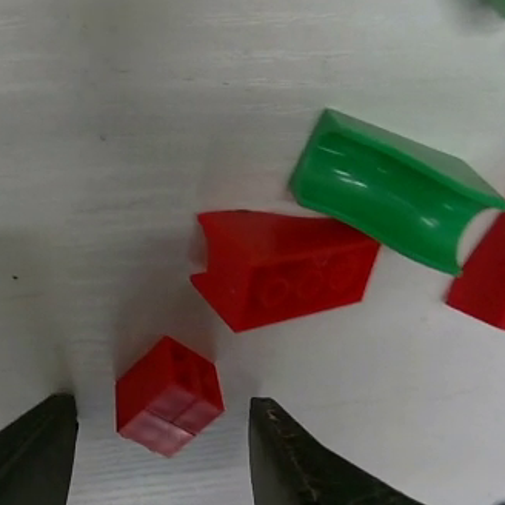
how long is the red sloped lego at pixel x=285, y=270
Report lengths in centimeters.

It comes to about 3.4 cm.

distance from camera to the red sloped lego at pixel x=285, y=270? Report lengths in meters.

0.113 m or so.

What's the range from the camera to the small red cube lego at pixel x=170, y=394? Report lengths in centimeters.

Close to 13.0 cm.

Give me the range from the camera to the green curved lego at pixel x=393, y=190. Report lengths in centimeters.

Depth: 10.8 cm.

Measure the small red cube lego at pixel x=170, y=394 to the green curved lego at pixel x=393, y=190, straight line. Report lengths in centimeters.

Just about 6.0 cm.

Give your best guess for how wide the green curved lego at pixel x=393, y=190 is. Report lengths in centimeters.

It's about 1.9 cm across.

